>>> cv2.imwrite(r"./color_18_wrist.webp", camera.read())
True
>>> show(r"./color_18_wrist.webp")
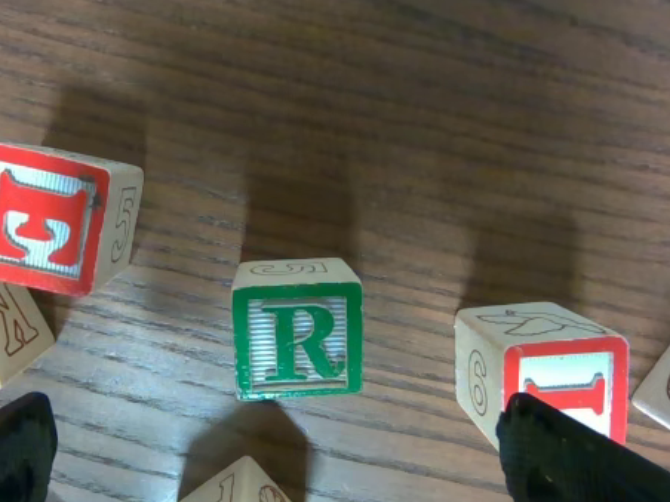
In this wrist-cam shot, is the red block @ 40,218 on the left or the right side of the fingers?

left

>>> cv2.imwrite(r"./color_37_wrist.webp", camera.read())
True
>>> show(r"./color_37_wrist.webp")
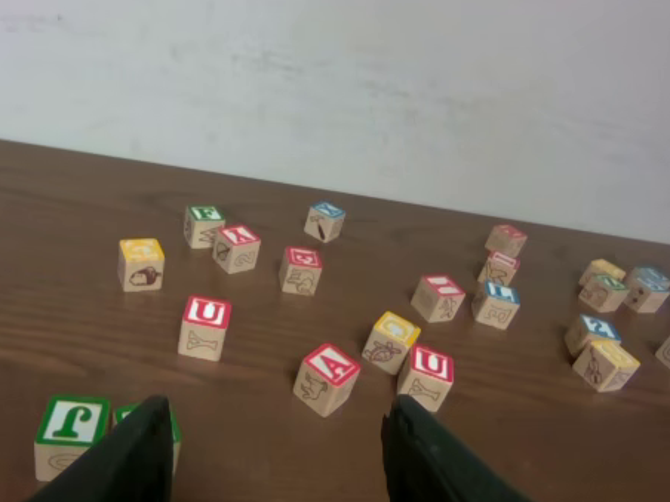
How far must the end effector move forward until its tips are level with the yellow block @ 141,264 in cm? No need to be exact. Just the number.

26

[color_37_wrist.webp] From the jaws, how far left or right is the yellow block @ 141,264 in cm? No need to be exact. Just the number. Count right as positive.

-10

